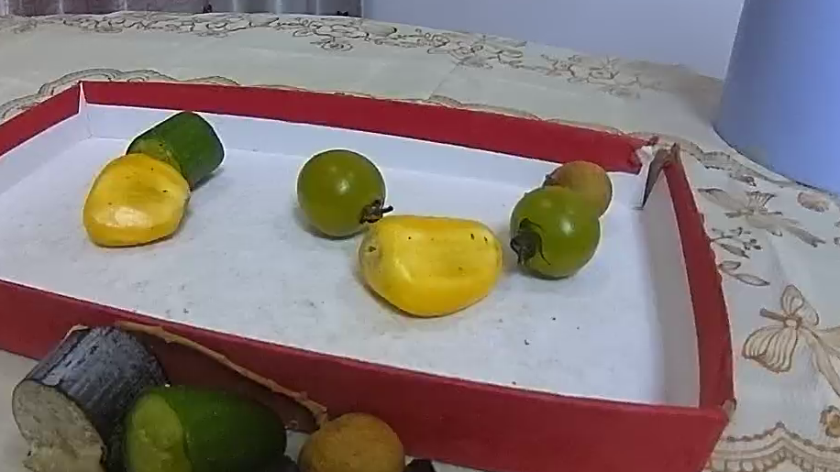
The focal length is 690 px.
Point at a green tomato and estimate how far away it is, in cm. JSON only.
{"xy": [339, 193], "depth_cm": 26.2}
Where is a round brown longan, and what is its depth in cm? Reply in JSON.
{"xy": [353, 468], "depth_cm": 13.6}
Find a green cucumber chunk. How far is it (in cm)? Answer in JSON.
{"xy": [181, 145], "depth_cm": 28.9}
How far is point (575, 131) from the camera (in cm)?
30.4
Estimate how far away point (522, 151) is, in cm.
31.4
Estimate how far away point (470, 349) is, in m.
0.223
